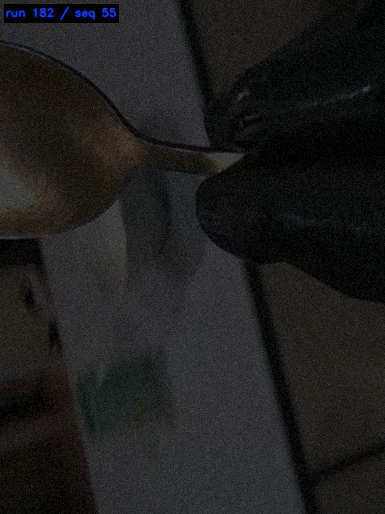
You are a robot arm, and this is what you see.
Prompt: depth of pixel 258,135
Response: ~7.7 cm

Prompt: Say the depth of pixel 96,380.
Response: ~61.0 cm

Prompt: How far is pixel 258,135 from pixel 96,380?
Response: ~56.2 cm

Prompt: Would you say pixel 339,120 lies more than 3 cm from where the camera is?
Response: Yes

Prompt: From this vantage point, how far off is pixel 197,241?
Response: ~48.5 cm

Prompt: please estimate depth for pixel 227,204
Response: ~8.2 cm

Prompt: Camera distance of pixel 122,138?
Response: ~11.4 cm

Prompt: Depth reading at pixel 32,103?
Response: ~11.3 cm

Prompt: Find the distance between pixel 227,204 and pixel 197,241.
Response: ~40.4 cm

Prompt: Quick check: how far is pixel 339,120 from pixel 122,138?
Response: ~5.9 cm

